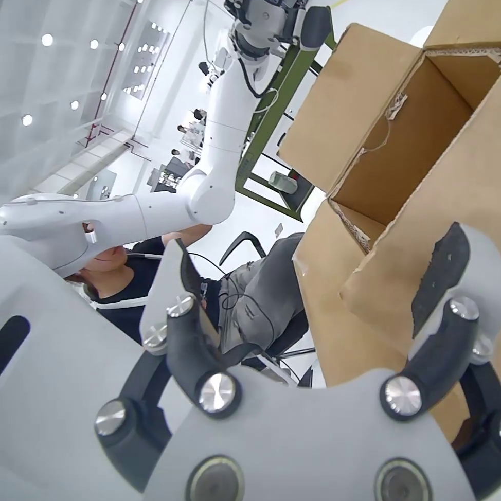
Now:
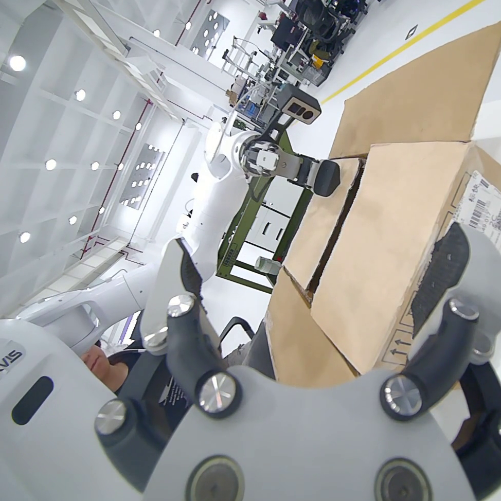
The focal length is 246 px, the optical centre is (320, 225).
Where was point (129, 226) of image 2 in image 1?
[133, 117]
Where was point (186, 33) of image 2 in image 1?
out of view
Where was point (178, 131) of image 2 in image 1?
[185, 9]
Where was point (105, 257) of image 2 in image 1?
[111, 148]
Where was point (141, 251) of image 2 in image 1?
[146, 146]
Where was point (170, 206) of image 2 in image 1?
[175, 98]
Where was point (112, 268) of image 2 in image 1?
[118, 160]
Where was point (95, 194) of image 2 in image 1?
[96, 77]
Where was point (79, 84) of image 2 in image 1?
out of view
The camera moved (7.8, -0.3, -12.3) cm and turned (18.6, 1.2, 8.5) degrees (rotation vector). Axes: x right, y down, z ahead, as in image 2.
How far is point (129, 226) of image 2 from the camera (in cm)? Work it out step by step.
Match in image 1: (133, 117)
Lens distortion: too large to triangulate
Estimated depth ≈ 608.6 cm
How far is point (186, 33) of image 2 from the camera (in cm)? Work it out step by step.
Match in image 1: out of view, so can't triangulate
Estimated depth ≈ 567.8 cm
